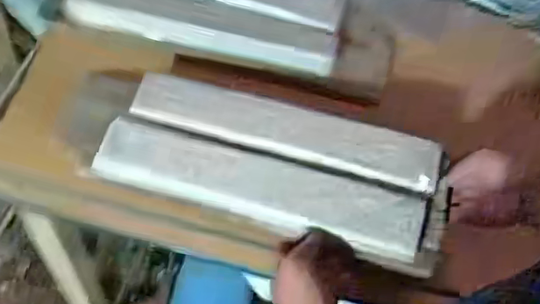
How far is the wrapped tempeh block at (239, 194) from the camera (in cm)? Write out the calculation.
Endpoints: (99, 145), (421, 234)
Actual size ~ 37.7 cm
Size in pixels = sqrt((421 - 99)**2 + (234 - 145)**2) = 334 px
Focal length ~ 560 px
Distance = focal length * actual size / size in pixels = 560 * 37.7 / 334 = 63.2 cm
